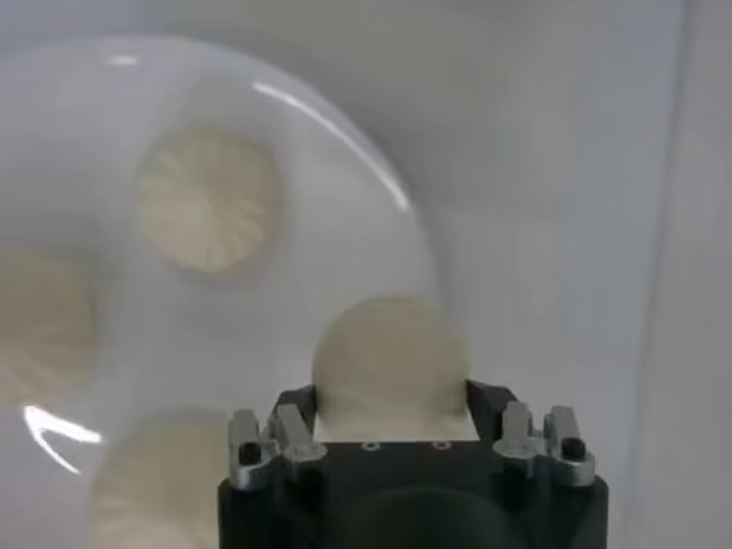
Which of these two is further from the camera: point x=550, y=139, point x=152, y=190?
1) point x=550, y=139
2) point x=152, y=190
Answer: 1
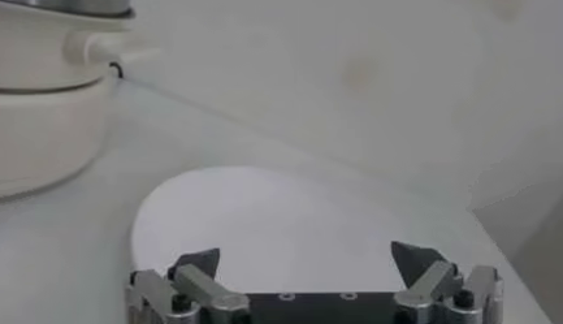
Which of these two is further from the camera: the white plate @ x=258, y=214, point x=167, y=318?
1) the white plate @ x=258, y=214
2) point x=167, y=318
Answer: 1
